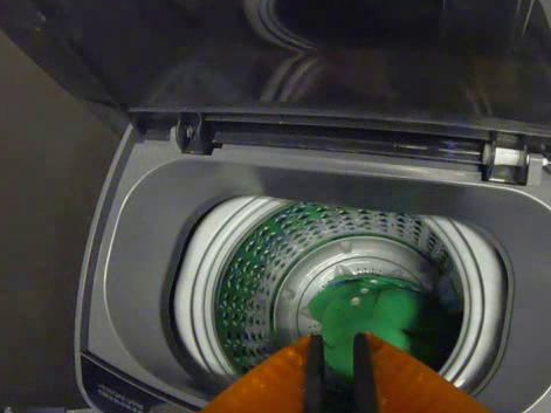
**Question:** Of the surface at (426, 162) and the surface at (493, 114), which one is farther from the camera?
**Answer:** surface at (426, 162)

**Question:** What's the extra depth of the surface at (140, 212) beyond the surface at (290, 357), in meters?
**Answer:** 0.187

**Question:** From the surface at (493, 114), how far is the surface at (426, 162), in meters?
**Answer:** 0.055

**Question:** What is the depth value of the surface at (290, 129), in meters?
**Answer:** 0.254

